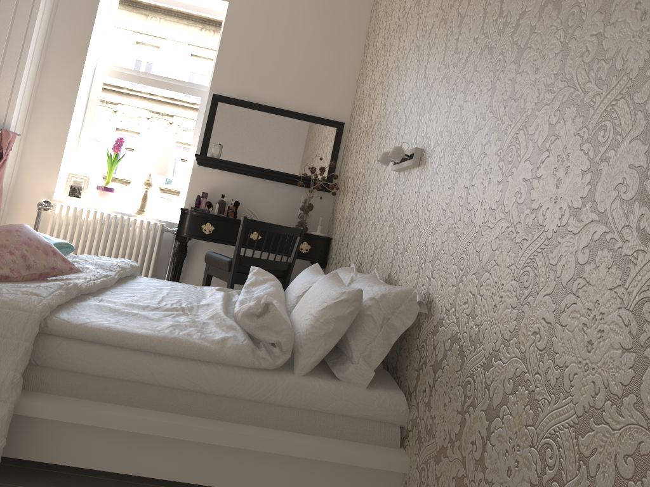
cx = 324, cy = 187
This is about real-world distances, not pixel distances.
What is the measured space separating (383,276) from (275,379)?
827 mm

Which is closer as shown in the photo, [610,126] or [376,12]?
[610,126]

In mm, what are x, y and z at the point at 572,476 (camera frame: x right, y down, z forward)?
(400, 469, 906)

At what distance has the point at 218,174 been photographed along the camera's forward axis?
4.35 meters

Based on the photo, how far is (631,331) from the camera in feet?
2.76

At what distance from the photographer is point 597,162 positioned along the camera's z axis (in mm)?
1017

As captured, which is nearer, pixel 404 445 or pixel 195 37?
pixel 404 445

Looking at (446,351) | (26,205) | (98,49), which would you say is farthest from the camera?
(98,49)

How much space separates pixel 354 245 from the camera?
3173mm

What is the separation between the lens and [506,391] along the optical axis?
3.84 ft

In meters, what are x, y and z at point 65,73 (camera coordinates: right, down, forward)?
(-1.96, -0.86, 4.24)

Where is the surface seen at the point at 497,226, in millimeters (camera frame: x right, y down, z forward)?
(424, 97, 1373)

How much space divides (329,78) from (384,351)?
306 cm

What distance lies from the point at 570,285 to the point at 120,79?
13.8 feet

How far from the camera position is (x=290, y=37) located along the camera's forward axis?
446cm

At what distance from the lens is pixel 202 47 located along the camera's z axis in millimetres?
4661

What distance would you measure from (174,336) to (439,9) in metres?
1.68

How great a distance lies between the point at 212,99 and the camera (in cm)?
434

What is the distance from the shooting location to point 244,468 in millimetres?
1602

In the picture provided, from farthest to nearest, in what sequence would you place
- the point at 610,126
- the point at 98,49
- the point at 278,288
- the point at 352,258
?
1. the point at 98,49
2. the point at 352,258
3. the point at 278,288
4. the point at 610,126

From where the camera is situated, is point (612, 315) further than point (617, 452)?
Yes

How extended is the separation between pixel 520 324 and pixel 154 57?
4.12 metres

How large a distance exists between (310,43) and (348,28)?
0.33 m
